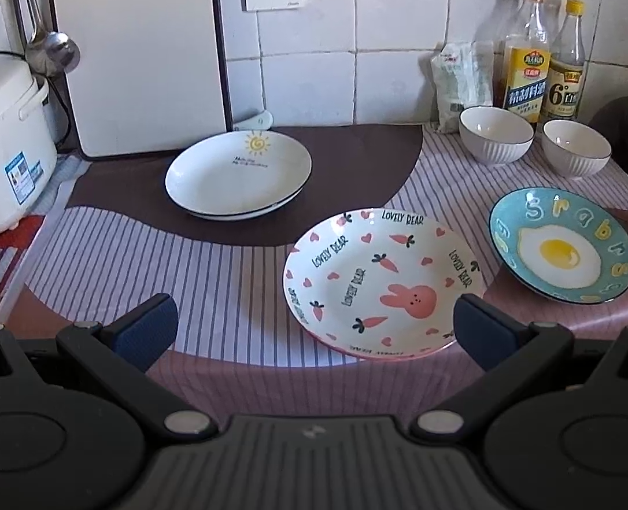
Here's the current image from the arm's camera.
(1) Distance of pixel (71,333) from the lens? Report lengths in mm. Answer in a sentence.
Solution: The distance between the lens and pixel (71,333) is 88 mm.
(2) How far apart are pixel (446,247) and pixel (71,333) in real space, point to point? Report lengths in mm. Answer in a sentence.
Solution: The distance from pixel (446,247) to pixel (71,333) is 421 mm.
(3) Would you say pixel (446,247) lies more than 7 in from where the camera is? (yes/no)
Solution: yes
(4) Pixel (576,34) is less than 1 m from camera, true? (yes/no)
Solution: yes
